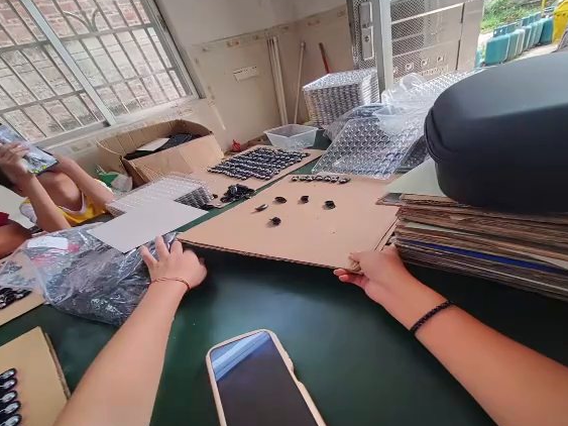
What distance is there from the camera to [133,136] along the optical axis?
6.465 feet

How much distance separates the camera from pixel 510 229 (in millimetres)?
314

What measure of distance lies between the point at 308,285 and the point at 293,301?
0.038 metres

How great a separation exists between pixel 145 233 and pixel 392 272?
41.3cm

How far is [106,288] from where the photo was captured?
412 millimetres

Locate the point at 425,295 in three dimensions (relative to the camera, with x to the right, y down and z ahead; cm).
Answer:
(13.2, 10.3, 28.7)

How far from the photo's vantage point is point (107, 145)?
6.376ft

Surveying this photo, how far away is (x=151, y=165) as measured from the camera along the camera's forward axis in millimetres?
1704

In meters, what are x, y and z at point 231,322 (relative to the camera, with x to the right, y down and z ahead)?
(-0.068, 0.188, 0.382)

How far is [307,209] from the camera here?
0.575 meters

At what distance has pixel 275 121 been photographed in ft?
9.628

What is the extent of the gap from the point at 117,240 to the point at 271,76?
267.1 cm

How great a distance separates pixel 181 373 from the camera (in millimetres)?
327

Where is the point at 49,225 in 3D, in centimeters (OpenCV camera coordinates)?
(-54.6, 3.8, 70.9)

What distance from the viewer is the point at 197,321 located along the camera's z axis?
1.291 feet
